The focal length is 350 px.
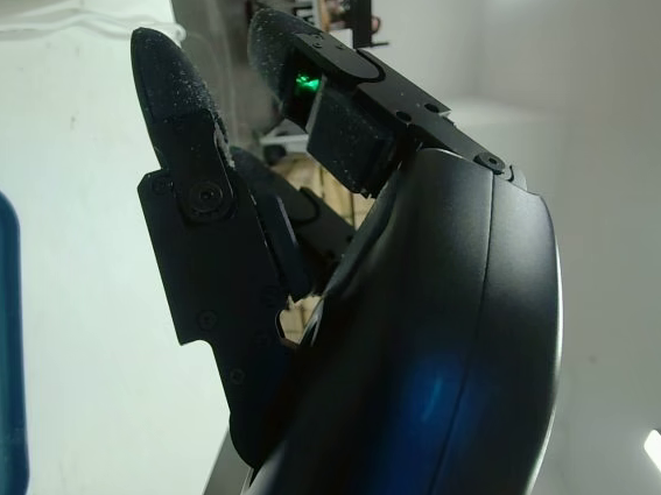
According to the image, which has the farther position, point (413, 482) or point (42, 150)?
point (42, 150)

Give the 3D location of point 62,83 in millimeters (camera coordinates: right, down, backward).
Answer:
(-228, -140, -276)

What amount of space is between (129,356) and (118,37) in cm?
34.0

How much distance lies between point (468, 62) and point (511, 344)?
4.37 meters

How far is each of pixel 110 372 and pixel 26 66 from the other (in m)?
0.28

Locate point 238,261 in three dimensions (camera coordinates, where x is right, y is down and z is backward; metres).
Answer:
(-0.020, 0.003, -0.074)

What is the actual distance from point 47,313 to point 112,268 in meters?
0.08

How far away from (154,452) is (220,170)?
1.522 ft

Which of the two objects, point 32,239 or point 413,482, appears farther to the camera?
point 32,239

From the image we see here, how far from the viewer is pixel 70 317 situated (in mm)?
289

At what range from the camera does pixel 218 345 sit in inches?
2.82

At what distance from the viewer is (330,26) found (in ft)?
10.98

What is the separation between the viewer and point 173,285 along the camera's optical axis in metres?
0.07

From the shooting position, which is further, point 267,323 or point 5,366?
point 5,366

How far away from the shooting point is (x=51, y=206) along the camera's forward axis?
268 millimetres

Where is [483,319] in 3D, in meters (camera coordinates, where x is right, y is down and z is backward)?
(0.024, 0.011, -0.056)

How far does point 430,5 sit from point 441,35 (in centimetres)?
30.4

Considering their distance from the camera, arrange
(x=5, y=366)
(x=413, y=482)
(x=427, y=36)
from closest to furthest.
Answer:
(x=413, y=482)
(x=5, y=366)
(x=427, y=36)

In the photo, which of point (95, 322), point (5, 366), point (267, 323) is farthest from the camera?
point (95, 322)

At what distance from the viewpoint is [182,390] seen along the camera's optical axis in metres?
0.48

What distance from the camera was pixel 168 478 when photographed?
0.44 m

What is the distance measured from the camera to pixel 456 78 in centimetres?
373.7

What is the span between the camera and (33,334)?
0.25 m
